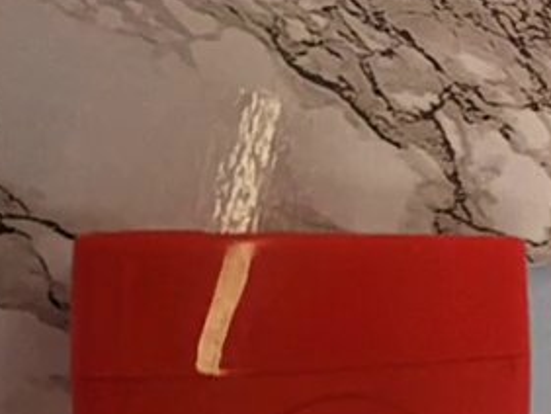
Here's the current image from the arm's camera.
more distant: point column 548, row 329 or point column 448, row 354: Point column 548, row 329
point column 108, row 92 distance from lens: 12.9 cm
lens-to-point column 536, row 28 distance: 16.3 cm
